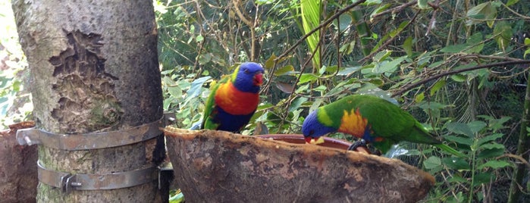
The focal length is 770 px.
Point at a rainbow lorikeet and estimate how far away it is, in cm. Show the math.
Pixel: (368, 123)
Endpoints: (309, 114), (462, 155)
Size in pixels = √((462 - 309)² + (155 - 114)²) = 158 px
Real size ≈ 25.0 cm
Depth = focal length × real size / size in pixels = 770 × 25.0 / 158 = 121.8 cm
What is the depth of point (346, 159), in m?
0.847
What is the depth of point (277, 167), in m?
0.864
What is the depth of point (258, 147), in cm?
86.8
